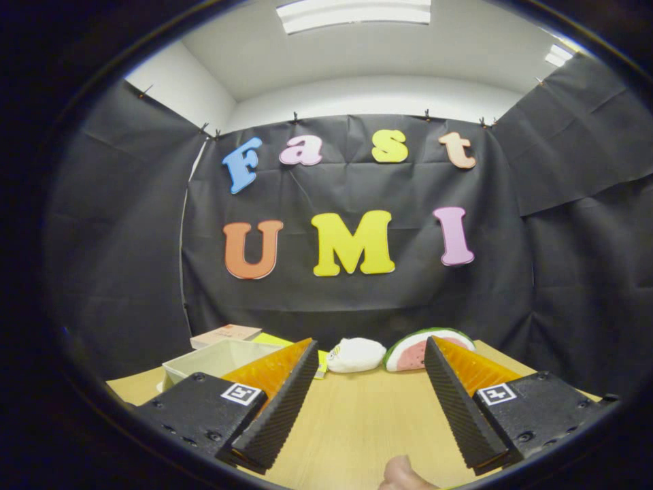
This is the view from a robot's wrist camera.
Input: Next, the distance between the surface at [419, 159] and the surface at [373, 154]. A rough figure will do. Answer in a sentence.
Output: The Euclidean distance from the surface at [419, 159] to the surface at [373, 154] measures 236 millimetres.
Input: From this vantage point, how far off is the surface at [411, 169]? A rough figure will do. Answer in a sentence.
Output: In camera coordinates, the surface at [411, 169] has a depth of 951 millimetres.
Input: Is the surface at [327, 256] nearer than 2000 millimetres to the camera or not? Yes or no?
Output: Yes
